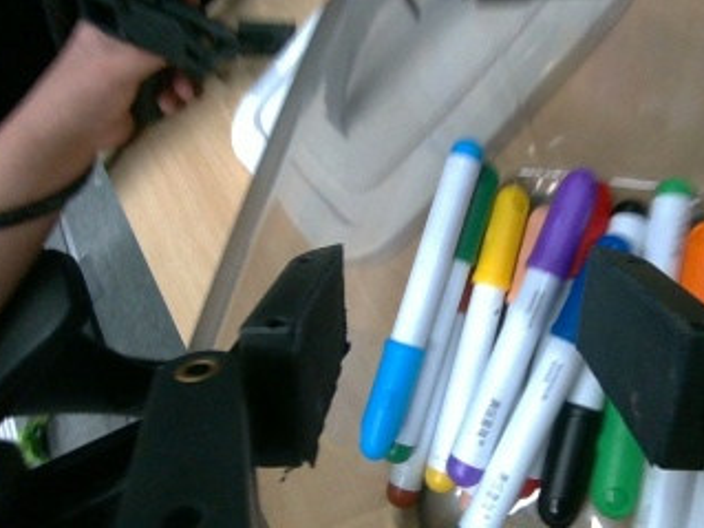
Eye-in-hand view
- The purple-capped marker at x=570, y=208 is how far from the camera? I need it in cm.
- Looks like 20 cm.
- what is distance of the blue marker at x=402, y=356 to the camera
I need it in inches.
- Depth: 8 in.
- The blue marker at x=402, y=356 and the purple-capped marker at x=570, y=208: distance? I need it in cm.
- That's roughly 9 cm.
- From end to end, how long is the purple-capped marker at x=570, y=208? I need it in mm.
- I make the purple-capped marker at x=570, y=208 about 136 mm.
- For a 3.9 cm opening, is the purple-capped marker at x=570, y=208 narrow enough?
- Yes
